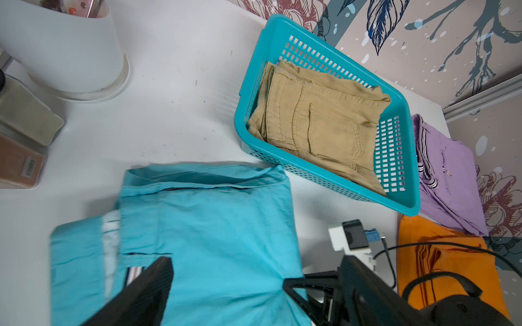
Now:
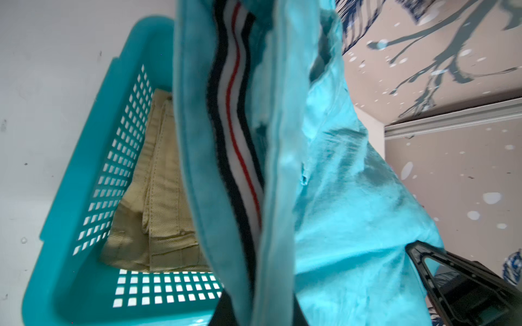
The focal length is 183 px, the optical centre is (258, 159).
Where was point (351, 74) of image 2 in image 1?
[393, 58]
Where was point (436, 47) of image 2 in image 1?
[472, 13]
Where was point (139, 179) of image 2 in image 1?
[261, 107]
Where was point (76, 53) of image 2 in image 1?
[222, 51]
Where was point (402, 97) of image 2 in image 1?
[453, 71]
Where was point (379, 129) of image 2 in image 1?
[437, 111]
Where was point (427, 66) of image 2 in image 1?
[469, 33]
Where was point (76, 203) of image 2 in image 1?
[252, 86]
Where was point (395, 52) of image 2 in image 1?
[433, 28]
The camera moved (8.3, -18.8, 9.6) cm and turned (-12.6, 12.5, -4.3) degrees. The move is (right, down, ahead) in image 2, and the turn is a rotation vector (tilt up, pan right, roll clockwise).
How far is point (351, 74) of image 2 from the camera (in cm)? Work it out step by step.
Same point in image 1: (393, 58)
Lens distortion: small, but non-square pixels can throw off triangulation
Estimated depth ~ 48.2 cm
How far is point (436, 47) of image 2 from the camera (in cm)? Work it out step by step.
Same point in image 1: (472, 13)
Lens distortion: small, but non-square pixels can throw off triangulation
Estimated depth ~ 39.8 cm
